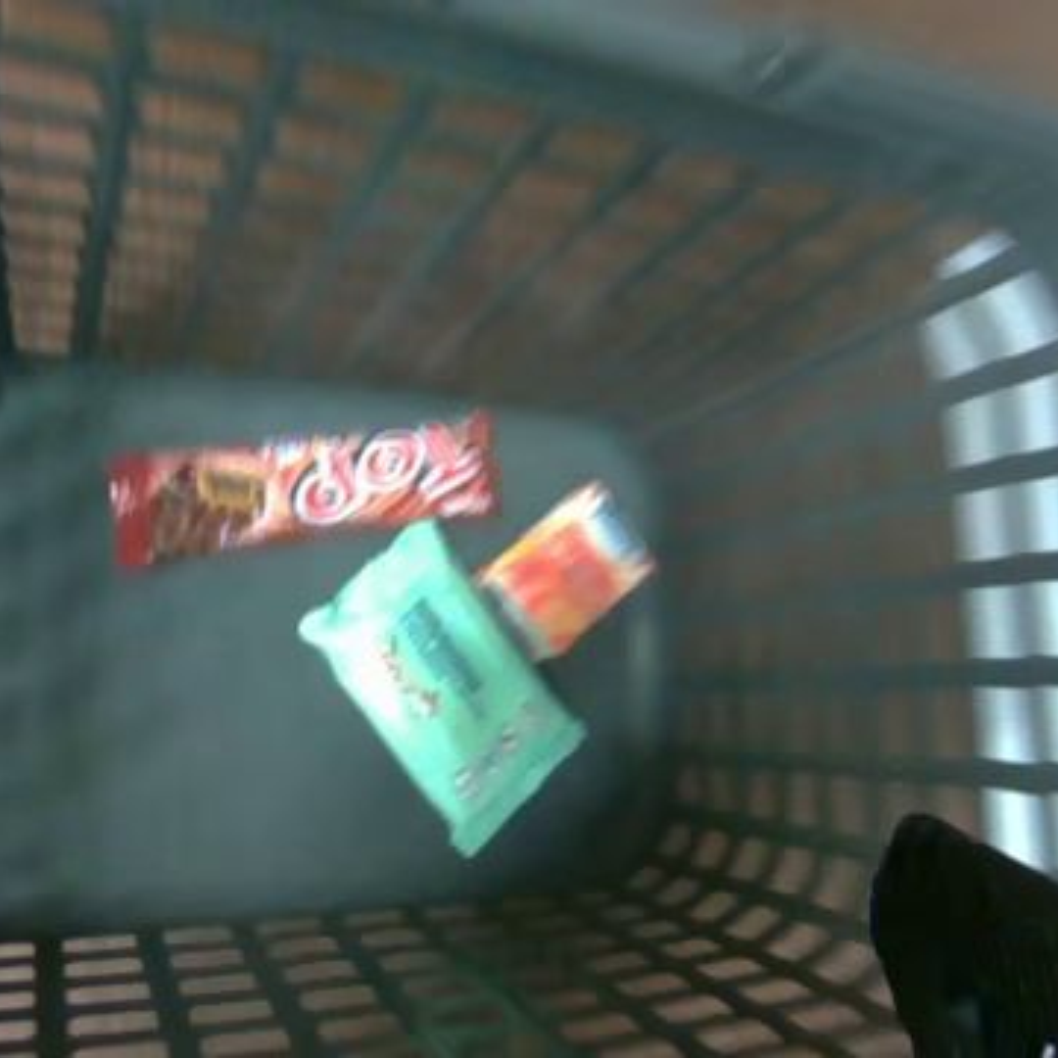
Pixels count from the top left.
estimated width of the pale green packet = 0.07 metres
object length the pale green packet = 0.13 metres
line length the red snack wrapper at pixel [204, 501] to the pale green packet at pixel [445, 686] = 0.13 metres
